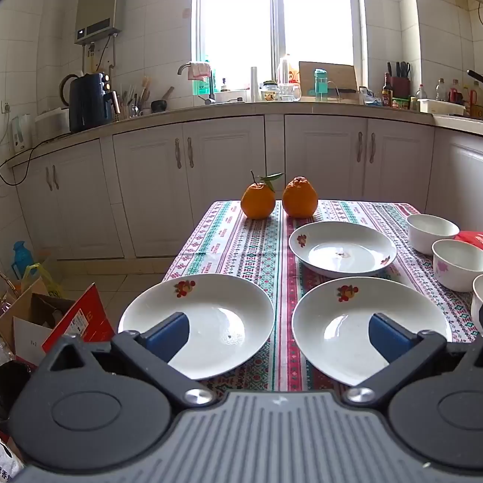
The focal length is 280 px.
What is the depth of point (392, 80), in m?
1.355
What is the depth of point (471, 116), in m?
1.221
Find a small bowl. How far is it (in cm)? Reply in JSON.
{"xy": [450, 253], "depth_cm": 40.9}
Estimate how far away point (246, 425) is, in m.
0.050
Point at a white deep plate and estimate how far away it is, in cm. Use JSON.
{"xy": [230, 312], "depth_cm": 34.2}
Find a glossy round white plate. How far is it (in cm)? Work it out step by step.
Location: (335, 249)
Opposite edges: (291, 249), (396, 249)
Size in pixels = 396 − 291 = 105 px
Actual size ≈ 17.6 cm
Distance from the camera = focal length × actual size ÷ size in pixels = 280 × 17.6 ÷ 105 = 46.9 cm
